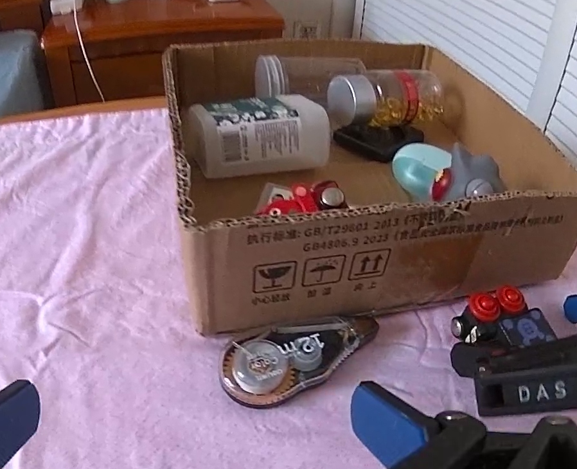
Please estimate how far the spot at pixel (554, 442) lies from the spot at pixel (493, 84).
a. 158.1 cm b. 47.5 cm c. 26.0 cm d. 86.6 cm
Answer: d. 86.6 cm
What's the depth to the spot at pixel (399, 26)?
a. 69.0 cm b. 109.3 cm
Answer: b. 109.3 cm
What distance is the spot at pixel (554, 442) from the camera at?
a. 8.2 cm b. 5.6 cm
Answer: a. 8.2 cm
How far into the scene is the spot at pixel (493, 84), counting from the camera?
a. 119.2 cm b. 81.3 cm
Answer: b. 81.3 cm
